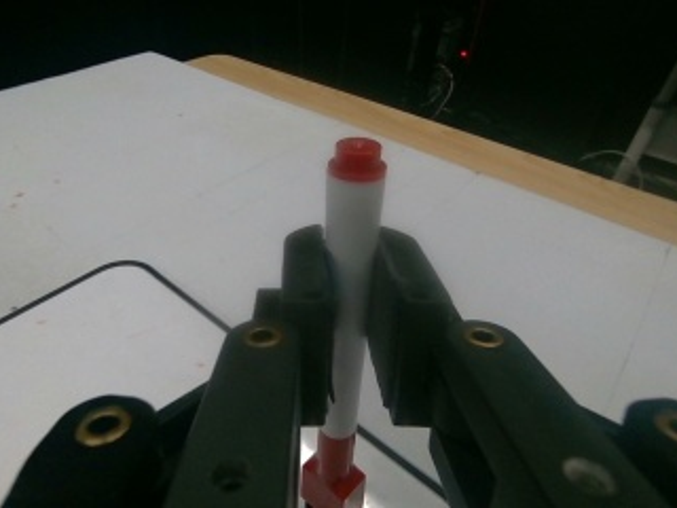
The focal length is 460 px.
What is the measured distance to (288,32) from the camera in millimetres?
1274

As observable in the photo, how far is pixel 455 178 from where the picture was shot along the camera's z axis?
0.324 m

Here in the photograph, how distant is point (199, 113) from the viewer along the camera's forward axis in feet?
1.264

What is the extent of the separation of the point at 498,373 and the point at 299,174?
0.266 meters

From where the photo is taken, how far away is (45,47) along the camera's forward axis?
31.51 inches

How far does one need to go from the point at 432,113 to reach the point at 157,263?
5.549 ft

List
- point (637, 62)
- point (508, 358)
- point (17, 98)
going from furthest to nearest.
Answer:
1. point (637, 62)
2. point (17, 98)
3. point (508, 358)

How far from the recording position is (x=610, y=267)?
0.261m

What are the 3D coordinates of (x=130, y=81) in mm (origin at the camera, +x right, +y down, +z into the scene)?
(-203, -168, 433)

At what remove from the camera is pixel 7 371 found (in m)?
0.176

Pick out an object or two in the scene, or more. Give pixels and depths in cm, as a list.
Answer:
- white marker (354,227): 8.8 cm

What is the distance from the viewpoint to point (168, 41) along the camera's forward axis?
3.450 feet

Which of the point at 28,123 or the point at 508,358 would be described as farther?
the point at 28,123

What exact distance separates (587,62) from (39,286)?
1.616 meters

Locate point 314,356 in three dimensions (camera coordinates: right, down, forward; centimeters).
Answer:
(-0.4, 1.7, 7.8)

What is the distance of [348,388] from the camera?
102 mm

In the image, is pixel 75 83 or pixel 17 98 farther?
pixel 75 83

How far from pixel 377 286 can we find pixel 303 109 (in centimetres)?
34.2
